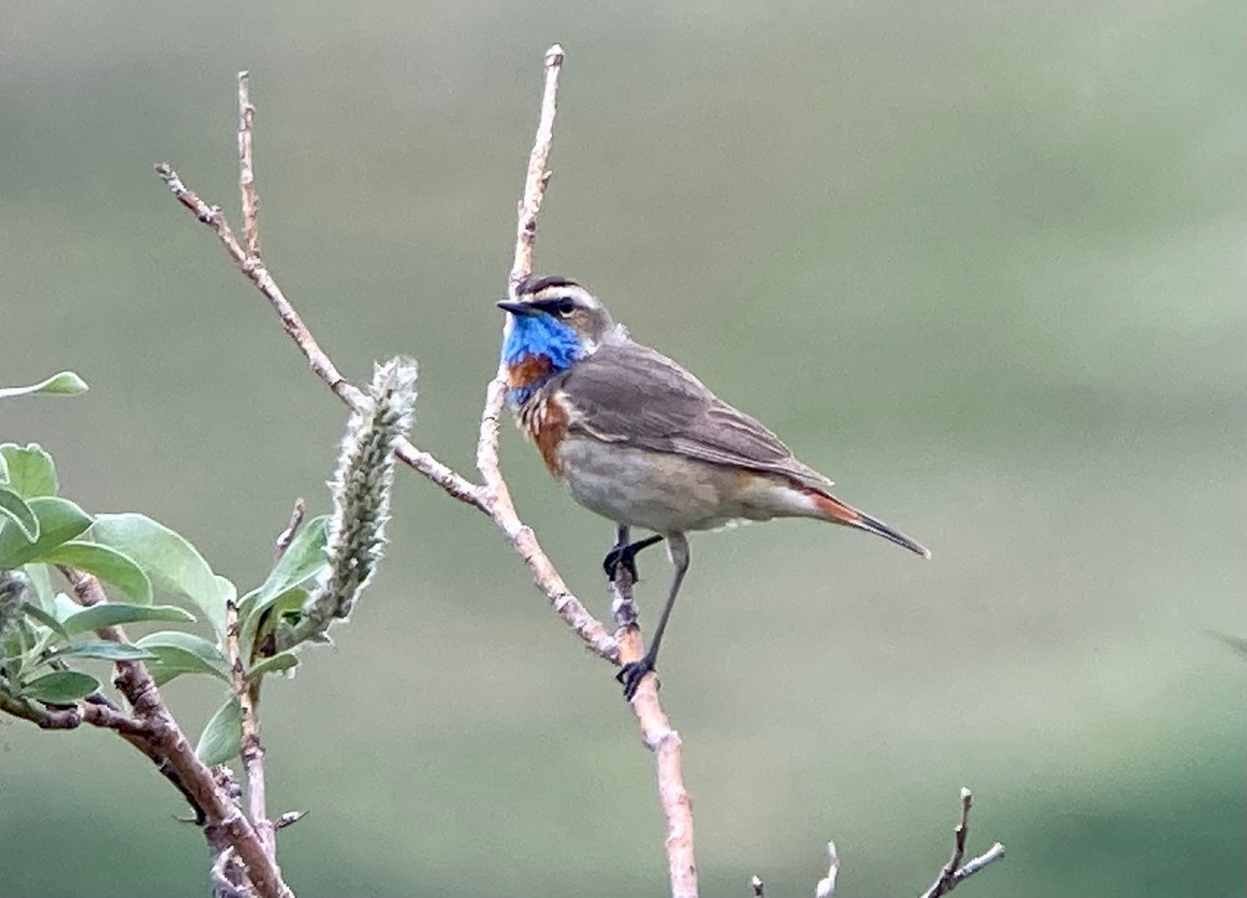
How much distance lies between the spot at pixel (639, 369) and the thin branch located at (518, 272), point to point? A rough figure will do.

approx. 22 cm

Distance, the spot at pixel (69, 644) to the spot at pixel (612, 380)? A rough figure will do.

approx. 45 cm

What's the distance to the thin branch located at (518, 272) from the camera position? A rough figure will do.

approx. 71 cm

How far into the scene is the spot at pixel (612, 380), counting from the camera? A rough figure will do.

approx. 90 cm

